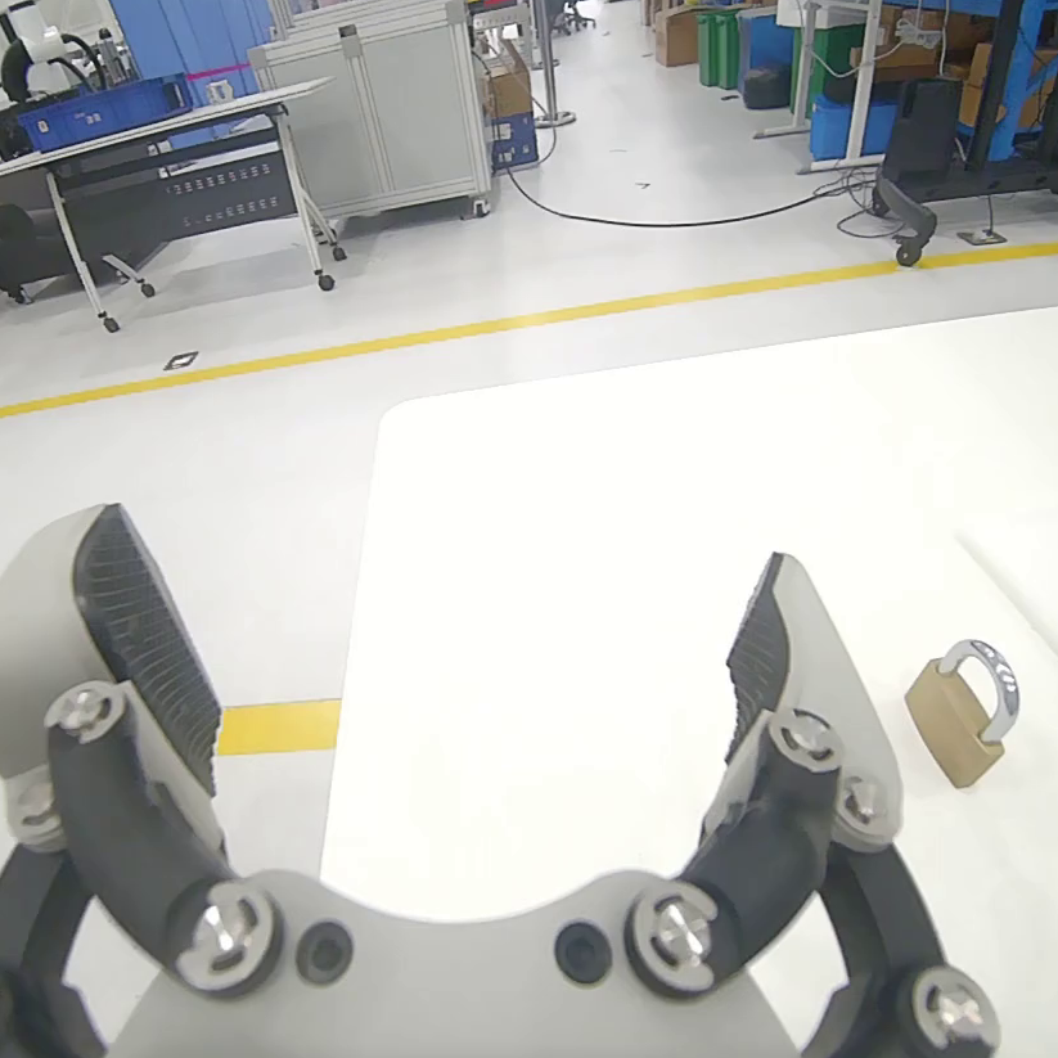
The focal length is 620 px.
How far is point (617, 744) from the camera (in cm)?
29.2
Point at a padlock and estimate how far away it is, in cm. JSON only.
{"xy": [962, 738], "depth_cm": 24.4}
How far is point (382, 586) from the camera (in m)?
0.386
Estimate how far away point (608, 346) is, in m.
2.085
